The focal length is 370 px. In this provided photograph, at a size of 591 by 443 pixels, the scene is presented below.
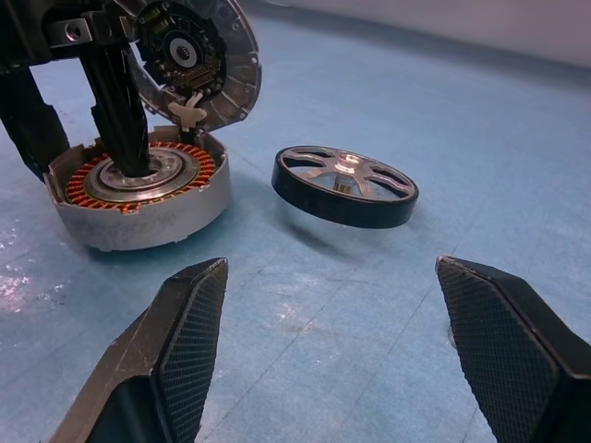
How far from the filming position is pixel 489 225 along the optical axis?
0.771 feet

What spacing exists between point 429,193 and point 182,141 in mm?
174

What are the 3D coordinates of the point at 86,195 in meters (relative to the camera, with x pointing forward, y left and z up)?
(0.184, 0.106, 0.015)

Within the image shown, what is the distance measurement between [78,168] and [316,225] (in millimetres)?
140

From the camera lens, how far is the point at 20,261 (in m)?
0.193

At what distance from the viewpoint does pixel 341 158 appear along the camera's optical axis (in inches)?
8.61

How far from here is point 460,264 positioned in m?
0.093

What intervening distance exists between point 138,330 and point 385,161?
25.9cm

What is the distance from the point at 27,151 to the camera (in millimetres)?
197

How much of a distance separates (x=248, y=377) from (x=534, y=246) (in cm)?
18.7

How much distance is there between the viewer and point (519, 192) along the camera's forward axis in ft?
0.872

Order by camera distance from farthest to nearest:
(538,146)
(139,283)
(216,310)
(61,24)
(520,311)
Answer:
1. (538,146)
2. (139,283)
3. (61,24)
4. (216,310)
5. (520,311)

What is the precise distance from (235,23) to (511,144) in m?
0.275

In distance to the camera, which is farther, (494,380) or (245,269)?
(245,269)

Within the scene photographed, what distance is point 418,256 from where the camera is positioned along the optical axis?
0.686 feet

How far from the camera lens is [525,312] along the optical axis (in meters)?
0.069

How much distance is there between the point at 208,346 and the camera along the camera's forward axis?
0.085 m

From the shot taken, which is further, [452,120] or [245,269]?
[452,120]

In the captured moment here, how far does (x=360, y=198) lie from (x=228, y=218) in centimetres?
8.4

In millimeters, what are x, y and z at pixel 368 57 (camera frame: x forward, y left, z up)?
(484, -102, 225)

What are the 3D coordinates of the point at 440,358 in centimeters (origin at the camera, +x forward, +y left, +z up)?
(16.1, -6.6, -6.0)

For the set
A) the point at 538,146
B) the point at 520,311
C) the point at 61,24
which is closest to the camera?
the point at 520,311

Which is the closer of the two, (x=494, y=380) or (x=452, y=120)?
(x=494, y=380)
